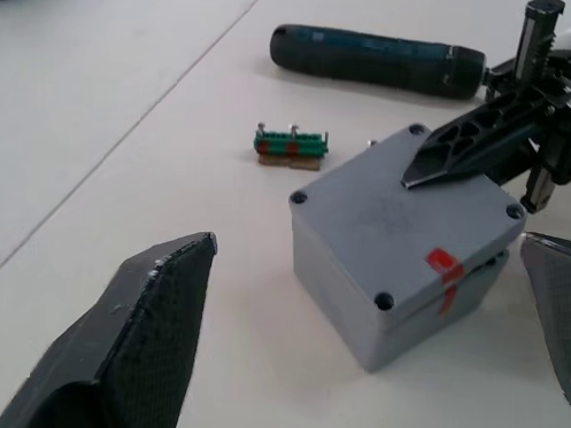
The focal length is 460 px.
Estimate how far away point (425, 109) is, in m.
0.351
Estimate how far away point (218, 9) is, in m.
0.451
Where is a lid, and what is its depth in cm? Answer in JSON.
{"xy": [399, 214], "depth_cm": 18.8}
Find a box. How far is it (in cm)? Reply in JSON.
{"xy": [399, 264], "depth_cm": 17.5}
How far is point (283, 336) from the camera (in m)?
0.220
